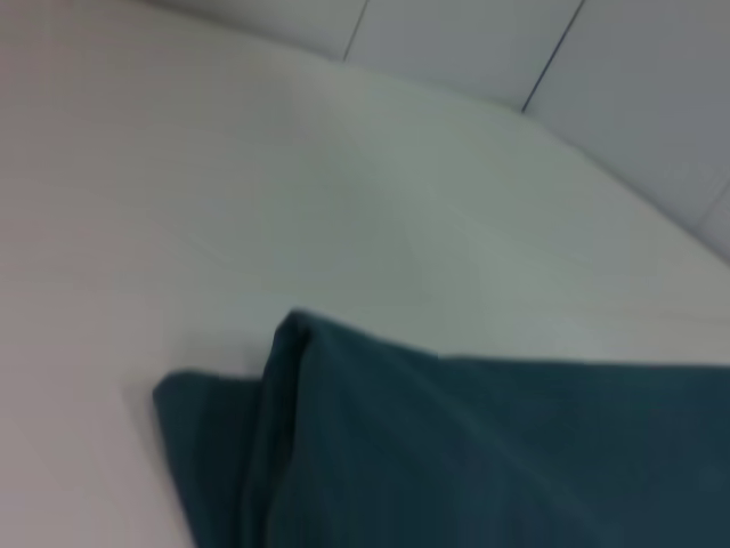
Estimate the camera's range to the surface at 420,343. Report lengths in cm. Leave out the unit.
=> 42.9
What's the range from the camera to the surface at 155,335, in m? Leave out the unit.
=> 0.341
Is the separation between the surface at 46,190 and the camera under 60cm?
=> yes
